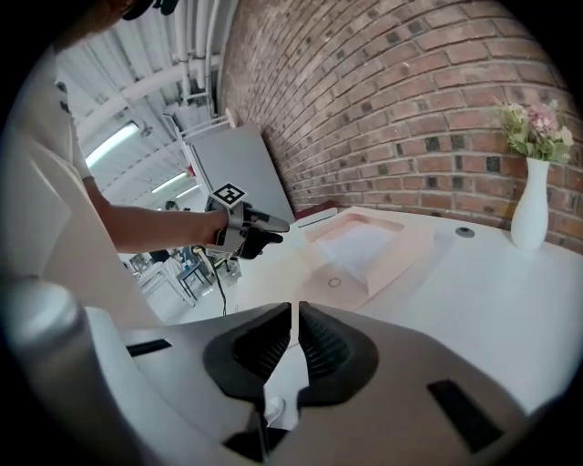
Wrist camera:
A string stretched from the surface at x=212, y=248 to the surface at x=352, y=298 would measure 12.0 inches.
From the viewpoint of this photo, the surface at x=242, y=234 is 11.7 inches away.
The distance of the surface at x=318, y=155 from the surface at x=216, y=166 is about 29.1 inches.
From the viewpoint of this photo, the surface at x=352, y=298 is 10.4 inches away.
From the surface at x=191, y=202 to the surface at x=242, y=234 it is 215.0 inches.
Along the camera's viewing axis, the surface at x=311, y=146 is 29.0 inches out.
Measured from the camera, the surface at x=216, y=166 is 35.3 inches away.
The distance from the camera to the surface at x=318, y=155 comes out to 28.7 inches.
